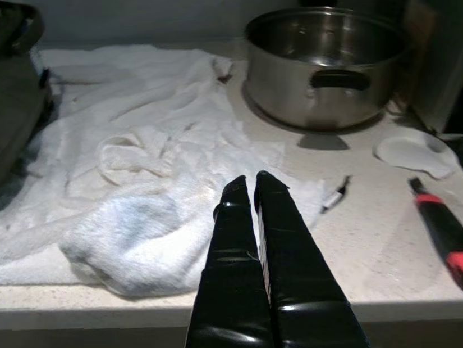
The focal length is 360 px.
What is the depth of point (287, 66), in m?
0.50
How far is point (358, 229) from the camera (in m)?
0.42
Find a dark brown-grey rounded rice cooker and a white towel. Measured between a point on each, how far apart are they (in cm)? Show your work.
Dark brown-grey rounded rice cooker: at (328, 52), depth: about 65.8 cm
White towel: at (128, 166), depth: about 47.2 cm
Gap in the image plane: about 38.6 cm
Depth gap = 65.8 - 47.2 = 18.6 cm
Total distance = sqrt(gap in the image plane^2 + depth gap^2) = sqrt(38.6^2 + 18.6^2) = 42.8 cm
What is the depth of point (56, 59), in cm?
71.9
